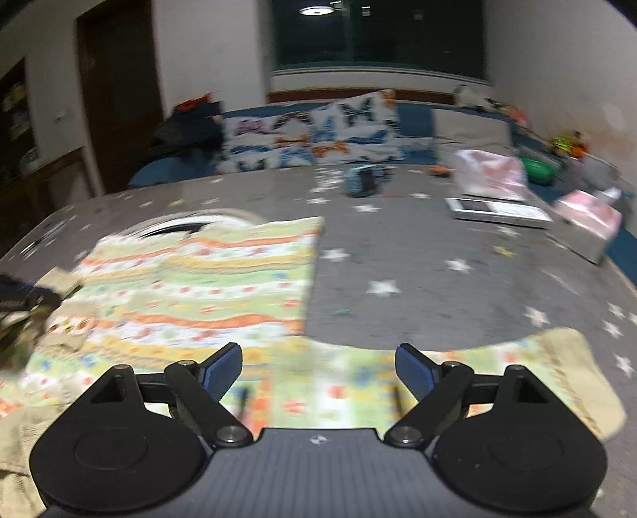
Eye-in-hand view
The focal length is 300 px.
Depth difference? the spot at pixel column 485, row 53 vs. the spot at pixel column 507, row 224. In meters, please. approximately 1.60 m
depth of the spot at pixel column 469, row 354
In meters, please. approximately 0.18 m
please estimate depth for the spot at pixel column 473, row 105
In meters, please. approximately 1.67 m
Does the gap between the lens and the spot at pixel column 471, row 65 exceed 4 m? no
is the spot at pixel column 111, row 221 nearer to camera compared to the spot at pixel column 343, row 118 yes
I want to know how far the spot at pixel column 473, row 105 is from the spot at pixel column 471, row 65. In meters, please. approximately 0.96 m
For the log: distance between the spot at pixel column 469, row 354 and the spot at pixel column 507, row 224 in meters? approximately 0.25 m
